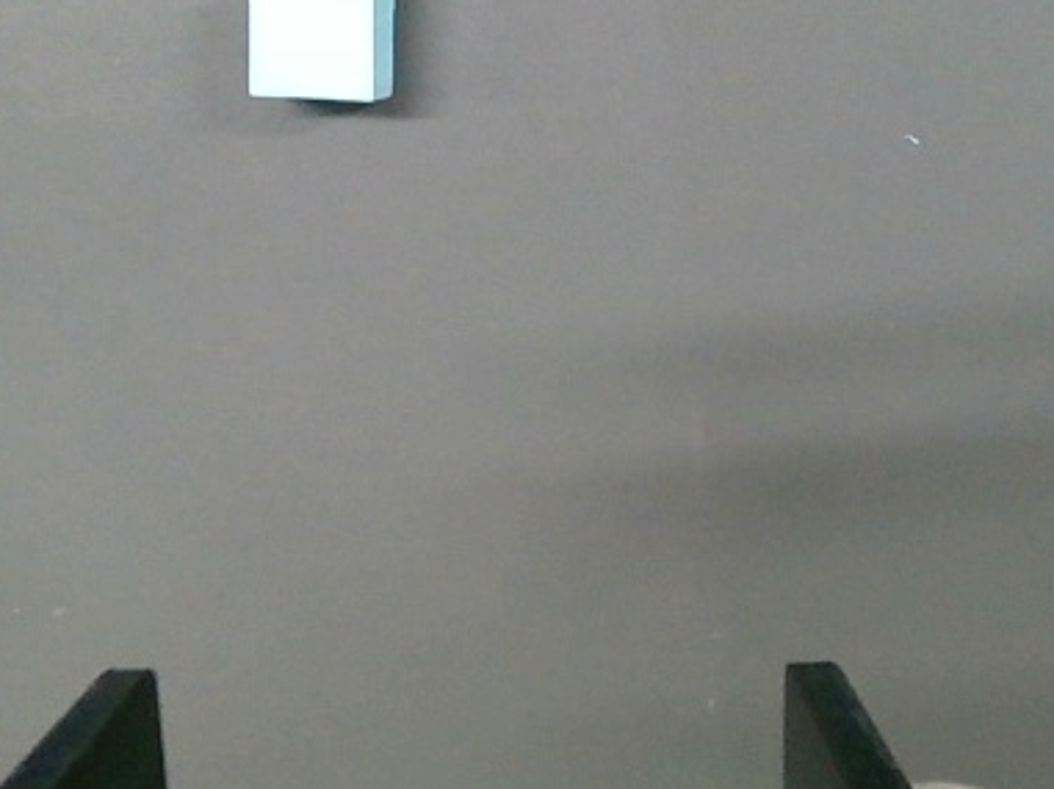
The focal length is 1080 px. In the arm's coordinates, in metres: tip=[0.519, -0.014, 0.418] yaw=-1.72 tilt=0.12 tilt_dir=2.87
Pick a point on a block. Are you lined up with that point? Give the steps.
Block: at (319, 20)
Where the gripper would land: (537, 284)
Gap right in the picture: about -0.094 m
Gap up in the picture: about 0.134 m
Picture right, in the arm's axes = (cos(yaw), sin(yaw)) = (cos(-1.72), sin(-1.72)) = (-0.149, -0.989)
Picture up, in the arm's axes = (-sin(yaw), cos(yaw)) = (0.989, -0.149)
Move = gap right * picture right + gap up * picture up = -0.094 * (-0.149, -0.989) + 0.134 * (0.989, -0.149) = (0.147, 0.073) m
New position = tip + move = (0.519, -0.014) + (0.147, 0.073) = (0.666, 0.059) m
Length of the move = sqrt(0.147^2 + 0.073^2) = 0.164 m
Lined up (within 0.02 m)? 0.164 >= 0.02, so no
